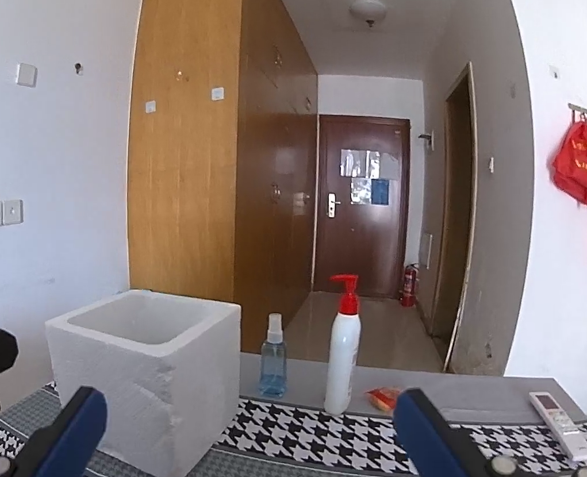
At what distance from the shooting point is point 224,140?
1.51 m

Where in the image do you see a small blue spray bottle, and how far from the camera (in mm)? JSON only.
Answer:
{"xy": [273, 358], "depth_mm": 496}

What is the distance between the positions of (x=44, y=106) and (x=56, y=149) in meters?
0.19

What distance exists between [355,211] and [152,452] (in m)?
3.74

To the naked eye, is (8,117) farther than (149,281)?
No

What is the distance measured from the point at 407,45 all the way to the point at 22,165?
10.179ft

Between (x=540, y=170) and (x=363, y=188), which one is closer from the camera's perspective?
(x=540, y=170)

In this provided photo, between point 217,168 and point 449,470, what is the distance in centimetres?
155.3

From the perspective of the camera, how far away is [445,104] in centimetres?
259.3

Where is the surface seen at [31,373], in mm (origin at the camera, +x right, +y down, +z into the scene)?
(-999, 493, 1002)

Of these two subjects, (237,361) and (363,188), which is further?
(363,188)

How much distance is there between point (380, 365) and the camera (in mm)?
2215

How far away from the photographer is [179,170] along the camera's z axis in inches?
61.45

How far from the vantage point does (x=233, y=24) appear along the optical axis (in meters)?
1.44

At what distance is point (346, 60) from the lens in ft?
10.91

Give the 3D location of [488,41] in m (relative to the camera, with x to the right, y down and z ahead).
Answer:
(1.092, -1.112, 1.497)

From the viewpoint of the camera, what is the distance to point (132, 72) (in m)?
1.55

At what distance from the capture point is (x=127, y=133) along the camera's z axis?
5.188 ft

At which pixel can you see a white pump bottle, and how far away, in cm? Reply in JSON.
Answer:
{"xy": [344, 356], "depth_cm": 44.5}
